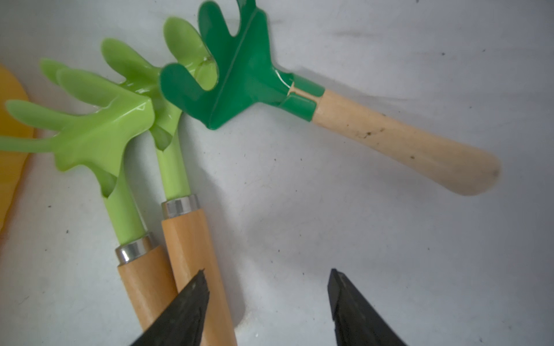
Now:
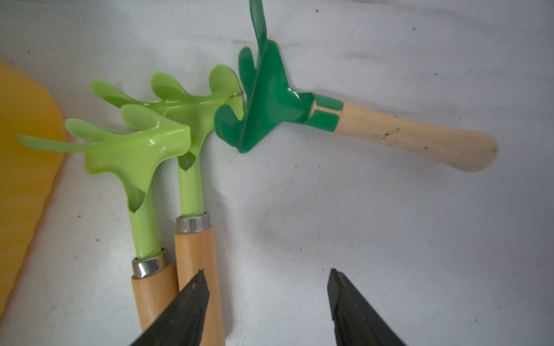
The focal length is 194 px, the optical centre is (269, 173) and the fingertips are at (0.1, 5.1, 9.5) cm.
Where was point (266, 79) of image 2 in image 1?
[249, 53]
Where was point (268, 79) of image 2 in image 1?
[250, 52]
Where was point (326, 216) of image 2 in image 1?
[308, 215]
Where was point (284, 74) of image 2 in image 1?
[268, 49]
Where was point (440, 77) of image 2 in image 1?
[445, 57]
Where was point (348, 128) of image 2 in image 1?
[326, 119]
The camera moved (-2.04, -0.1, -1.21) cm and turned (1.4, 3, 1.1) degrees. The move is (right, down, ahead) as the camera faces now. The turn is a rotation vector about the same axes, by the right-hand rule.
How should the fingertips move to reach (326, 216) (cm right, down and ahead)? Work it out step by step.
In image 1: (308, 215)
Lens distortion: small
Without the rotation = (308, 215) rotated by (-1.4, -3, -1.1) degrees = (299, 219)
Disparity in x = 299 - 326 = -27 px
Pixels from centre = 299 - 269 = 30 px
Depth = (focal length * move right - pixels from centre * move ahead) / disparity = (194 * (-2.04) - 30 * (-1.21)) / (-27) = (-395.76 - (-36.3)) / (-27) = -359.46 / (-27) = 13.3 cm
Right of the camera = (x - centre x) * depth / focal length = (326 - 269) * 13.3 / 194 = 3.9 cm
Down from the camera = (y - centre y) * depth / focal length = (216 - 173) * 13.3 / 194 = 2.9 cm
From the fingertips = (right, down, depth) - fingertips = (3.9, 2.9, 13.3) - (0.1, 5.1, 9.5) = (3.8, -2.2, 3.8) cm
Between the fingers? no
